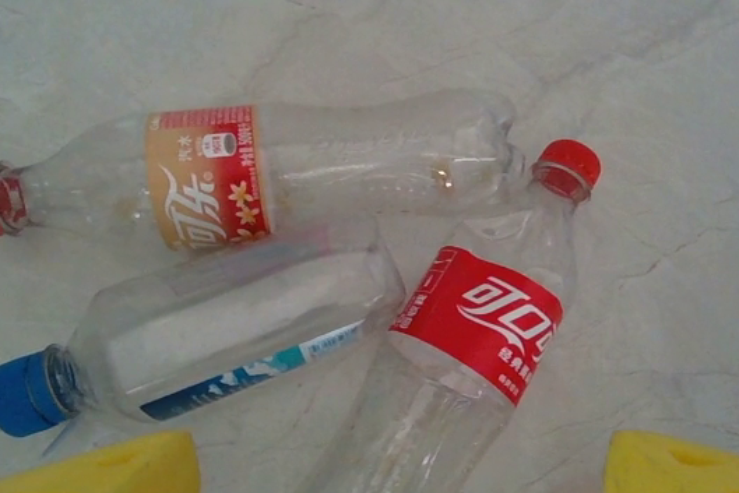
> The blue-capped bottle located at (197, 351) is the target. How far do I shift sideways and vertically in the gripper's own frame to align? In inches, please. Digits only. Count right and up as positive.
(-3.0, -2.0)
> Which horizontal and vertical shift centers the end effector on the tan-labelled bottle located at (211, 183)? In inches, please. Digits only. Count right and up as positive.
(-2.9, +0.1)
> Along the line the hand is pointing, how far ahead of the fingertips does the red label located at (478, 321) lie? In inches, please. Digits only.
4.4
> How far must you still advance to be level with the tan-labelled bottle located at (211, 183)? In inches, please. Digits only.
5.5
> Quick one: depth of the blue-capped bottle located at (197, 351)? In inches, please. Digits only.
8.1
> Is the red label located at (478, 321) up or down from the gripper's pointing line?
down
